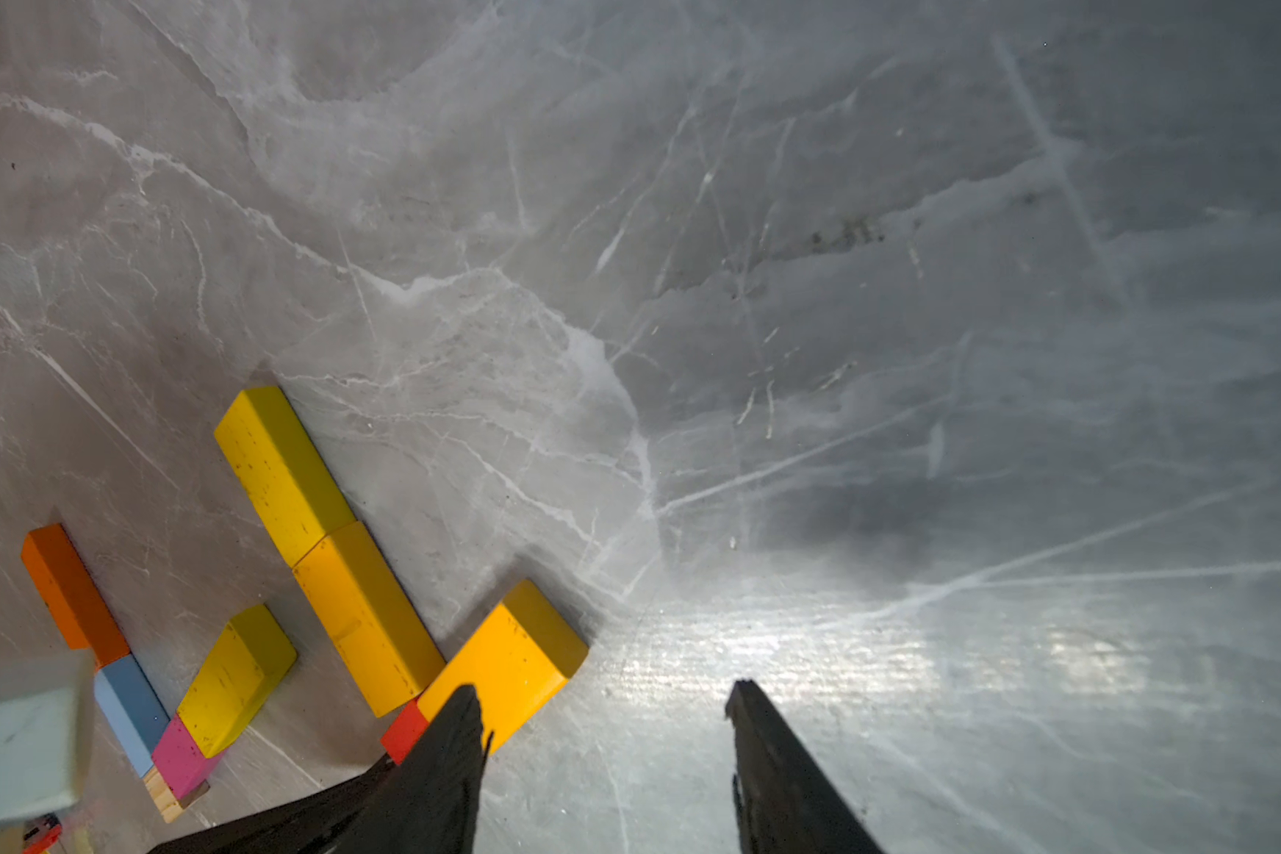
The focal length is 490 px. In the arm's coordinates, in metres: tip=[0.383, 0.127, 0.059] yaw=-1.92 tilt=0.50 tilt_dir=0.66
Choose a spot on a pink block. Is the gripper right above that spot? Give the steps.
Pink block: pixel (180, 761)
Spot straight below the gripper: (683, 595)
Error right in the picture ~ -0.267 m
Error up in the picture ~ -0.148 m
Picture right, in the arm's axes = (cos(yaw), sin(yaw)) = (cos(-1.92), sin(-1.92)) = (-0.342, -0.940)
Picture up, in the arm's axes = (-sin(yaw), cos(yaw)) = (0.940, -0.342)
Move = error right * picture right + error up * picture up = -0.267 * (-0.342, -0.940) + (-0.148) * (0.940, -0.342) = (-0.048, 0.302) m
Goal = tip + move = (0.383, 0.127) + (-0.048, 0.302) = (0.335, 0.429) m
Length of the move = sqrt((-0.048)**2 + 0.302**2) = 0.306 m
Lined up (within 0.02 m)? 0.306 >= 0.02, so no
